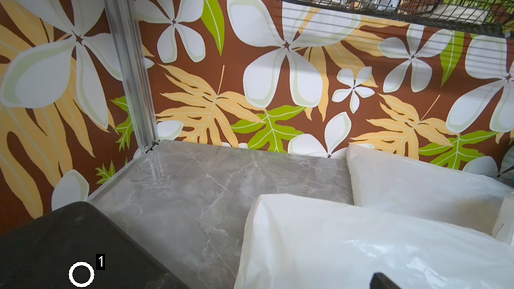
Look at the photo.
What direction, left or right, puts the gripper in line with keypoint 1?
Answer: Left
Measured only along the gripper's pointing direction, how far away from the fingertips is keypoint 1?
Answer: 41 millimetres
